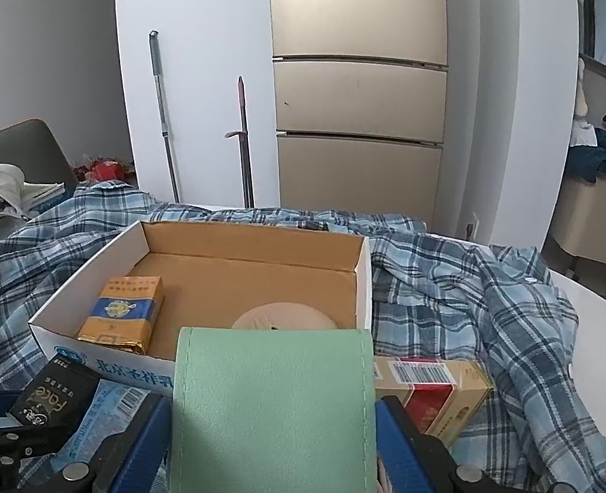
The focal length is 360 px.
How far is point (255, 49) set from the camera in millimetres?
1440

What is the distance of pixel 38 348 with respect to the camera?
0.24 meters

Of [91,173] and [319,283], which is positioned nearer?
[319,283]

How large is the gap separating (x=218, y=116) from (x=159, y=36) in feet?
1.75

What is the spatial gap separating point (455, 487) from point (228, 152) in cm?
176.5

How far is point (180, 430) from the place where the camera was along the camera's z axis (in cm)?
9.8

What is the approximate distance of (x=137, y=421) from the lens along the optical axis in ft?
0.28

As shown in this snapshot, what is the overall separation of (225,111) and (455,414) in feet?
5.49

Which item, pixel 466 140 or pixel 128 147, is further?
pixel 128 147

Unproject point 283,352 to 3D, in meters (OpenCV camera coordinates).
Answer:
(-0.006, 0.035, 0.118)

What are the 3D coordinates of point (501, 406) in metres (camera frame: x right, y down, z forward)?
(0.139, 0.101, 0.201)

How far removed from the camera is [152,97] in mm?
1606

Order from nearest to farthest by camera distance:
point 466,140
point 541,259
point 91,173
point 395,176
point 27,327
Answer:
point 27,327
point 541,259
point 395,176
point 466,140
point 91,173

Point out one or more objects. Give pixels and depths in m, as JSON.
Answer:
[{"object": "box", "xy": [65, 337], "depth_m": 0.198}, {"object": "red-and-gold carton", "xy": [438, 390], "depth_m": 0.151}, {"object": "green soft pouch", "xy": [271, 461], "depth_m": 0.095}]

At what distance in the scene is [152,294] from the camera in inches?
10.98

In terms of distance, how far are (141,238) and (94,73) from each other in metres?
3.35

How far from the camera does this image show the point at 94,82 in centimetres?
272.5

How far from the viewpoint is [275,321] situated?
25.8cm
